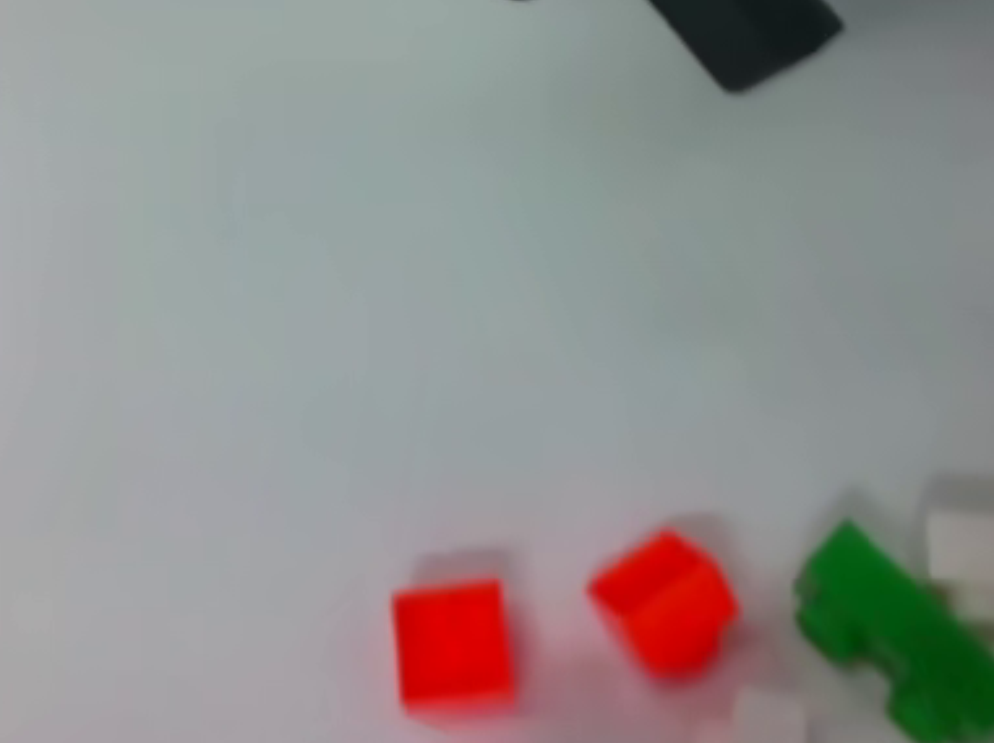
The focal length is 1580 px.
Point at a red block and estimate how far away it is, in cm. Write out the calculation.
Position in the image: (669, 598)
Opposite edges: (632, 553), (713, 658)
Span in pixels = √((713 − 632)² + (658 − 553)²) = 133 px
Actual span ≈ 1.8 cm
Depth = focal length × actual span / span in pixels = 1580 × 1.8 / 133 = 21.4 cm
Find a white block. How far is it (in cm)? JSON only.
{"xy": [760, 715], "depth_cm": 21.3}
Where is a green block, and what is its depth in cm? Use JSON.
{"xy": [864, 611], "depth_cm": 21.3}
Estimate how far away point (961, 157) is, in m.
0.258
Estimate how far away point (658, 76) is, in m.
0.269
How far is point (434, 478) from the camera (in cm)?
23.8
